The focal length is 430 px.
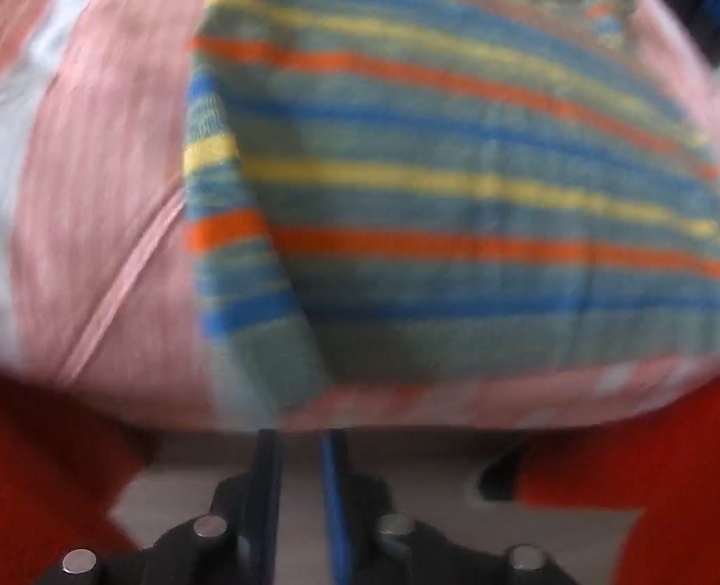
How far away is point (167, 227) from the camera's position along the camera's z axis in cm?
12.3

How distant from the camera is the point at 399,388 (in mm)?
149

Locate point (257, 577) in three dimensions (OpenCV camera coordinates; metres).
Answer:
(-0.018, 0.053, 0.066)

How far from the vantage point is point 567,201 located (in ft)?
0.547

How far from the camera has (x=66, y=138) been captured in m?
0.119

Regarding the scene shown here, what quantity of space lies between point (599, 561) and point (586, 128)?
102.4cm

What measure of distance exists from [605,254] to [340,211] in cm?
12.0

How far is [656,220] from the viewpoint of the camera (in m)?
0.182

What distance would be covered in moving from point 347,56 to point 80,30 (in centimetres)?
12.0

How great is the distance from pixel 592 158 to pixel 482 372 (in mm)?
120

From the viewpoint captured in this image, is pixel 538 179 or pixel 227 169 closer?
pixel 227 169

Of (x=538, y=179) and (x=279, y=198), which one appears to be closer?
(x=279, y=198)

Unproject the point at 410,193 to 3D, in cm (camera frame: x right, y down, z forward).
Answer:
(1.8, -3.5, 14.6)

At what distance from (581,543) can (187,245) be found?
3.352 ft

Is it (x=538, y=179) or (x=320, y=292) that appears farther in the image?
(x=538, y=179)

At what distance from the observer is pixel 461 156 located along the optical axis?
15.6 centimetres

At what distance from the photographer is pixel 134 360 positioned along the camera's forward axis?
0.416 feet

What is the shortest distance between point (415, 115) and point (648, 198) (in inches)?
5.36

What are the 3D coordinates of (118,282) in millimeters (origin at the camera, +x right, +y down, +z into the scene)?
(-74, -4, 116)

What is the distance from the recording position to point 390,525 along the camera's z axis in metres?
0.077

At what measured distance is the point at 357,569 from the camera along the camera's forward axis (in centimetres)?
6.9
